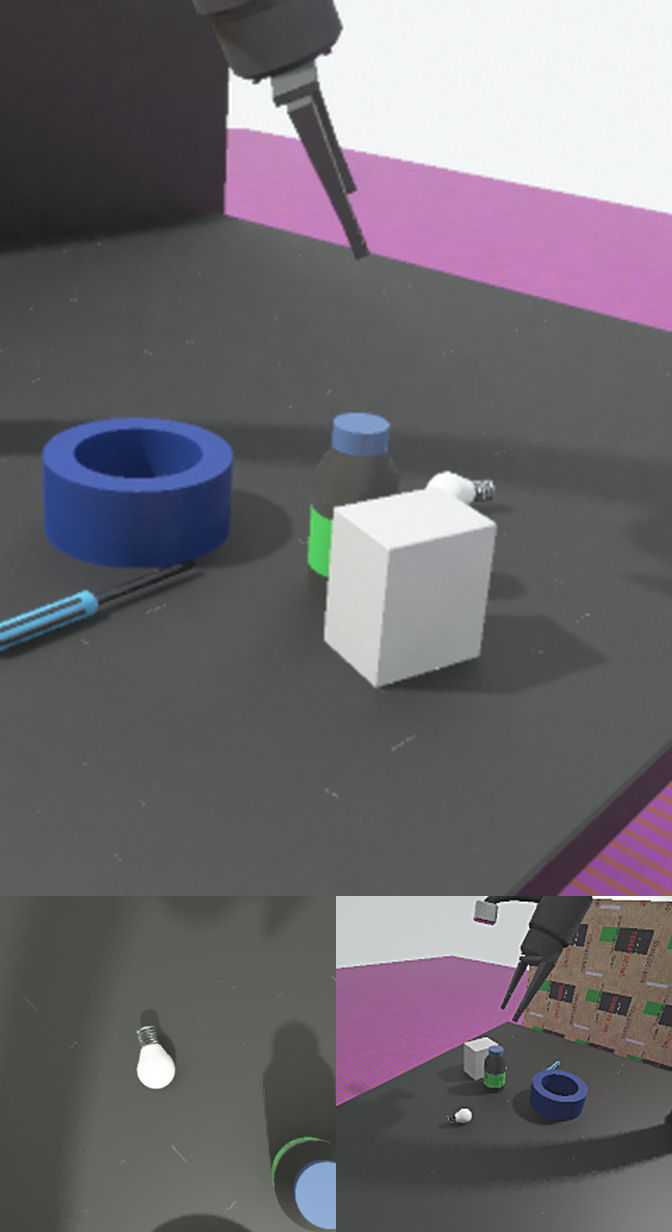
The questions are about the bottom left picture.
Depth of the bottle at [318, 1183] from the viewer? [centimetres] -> 20.8 cm
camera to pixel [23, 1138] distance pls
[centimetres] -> 34.6 cm
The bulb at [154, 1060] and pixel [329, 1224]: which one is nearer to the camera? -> Pixel [329, 1224]
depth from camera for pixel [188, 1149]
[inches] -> 12.6 in
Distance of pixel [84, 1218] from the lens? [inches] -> 13.0 in
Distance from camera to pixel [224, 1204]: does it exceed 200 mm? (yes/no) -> Yes
